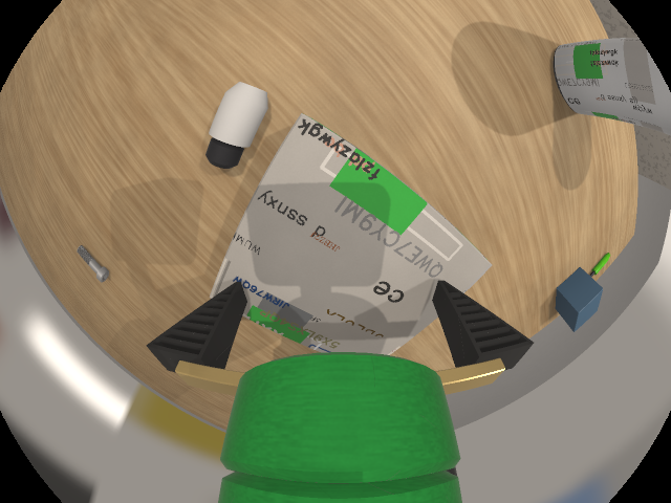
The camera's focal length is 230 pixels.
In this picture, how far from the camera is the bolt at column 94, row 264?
5.6 inches.
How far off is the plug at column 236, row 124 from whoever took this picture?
3.3 inches.
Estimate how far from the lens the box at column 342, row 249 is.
4.1 inches.
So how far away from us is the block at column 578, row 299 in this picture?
5.0 inches.
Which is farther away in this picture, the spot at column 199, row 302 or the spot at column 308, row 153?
The spot at column 199, row 302.
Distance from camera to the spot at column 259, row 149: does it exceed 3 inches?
Yes.
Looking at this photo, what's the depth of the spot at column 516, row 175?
4.3 inches.
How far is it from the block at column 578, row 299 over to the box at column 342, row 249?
9.1 inches.
